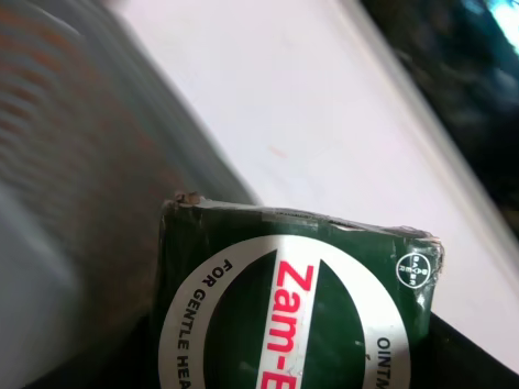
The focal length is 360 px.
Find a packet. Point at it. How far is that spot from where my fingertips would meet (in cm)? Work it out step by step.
Where the fingertips would meet: at (270, 325), depth ≈ 9.5 cm
Packet: at (295, 291), depth ≈ 7.1 cm
Forward = object depth - fingertip depth = 7.1 - 9.5 = -2.4 cm
Right of the fingertips ≈ 0.5 cm
Down from the fingertips ≈ -1.5 cm
Total distance = sqrt(forward^2 + right^2 + down^2) = sqrt((-2.4)^2 + 0.5^2 + (-1.5)^2) = 2.9 cm
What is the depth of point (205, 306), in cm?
7.1
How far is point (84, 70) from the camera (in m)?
0.299
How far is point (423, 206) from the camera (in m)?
0.493
